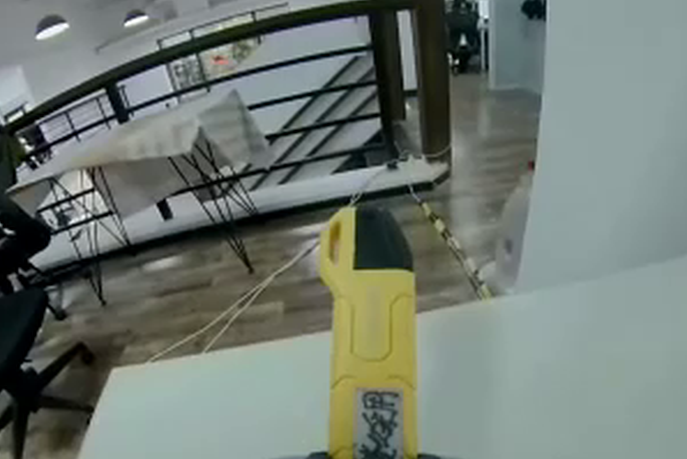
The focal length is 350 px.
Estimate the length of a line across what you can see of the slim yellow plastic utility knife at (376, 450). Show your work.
Actual span ≈ 2.5 cm
Edge pixels: (331, 452), (417, 450)
Span in pixels = sqrt((417 - 331)^2 + (452 - 450)^2) = 86 px
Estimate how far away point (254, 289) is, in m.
1.554
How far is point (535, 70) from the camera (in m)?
3.667
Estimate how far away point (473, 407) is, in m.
0.156
